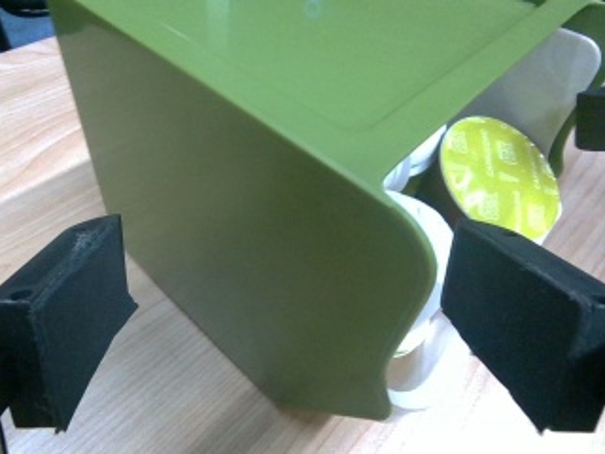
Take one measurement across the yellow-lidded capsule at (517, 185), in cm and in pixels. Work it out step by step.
Actual span ≈ 5.3 cm
Edges: (442, 147), (560, 207)
Span in the image = √((560 - 442)² + (207 - 147)²) = 132 px
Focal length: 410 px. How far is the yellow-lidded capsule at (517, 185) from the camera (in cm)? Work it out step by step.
Depth = focal length · actual span / span in the image = 410 · 5.3 / 132 = 16.5 cm
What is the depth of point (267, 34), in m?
0.115
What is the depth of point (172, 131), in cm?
11.1
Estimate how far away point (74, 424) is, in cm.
16.1
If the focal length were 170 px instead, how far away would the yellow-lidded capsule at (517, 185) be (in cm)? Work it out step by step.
Depth = focal length · actual span / span in the image = 170 · 5.3 / 132 = 6.8 cm
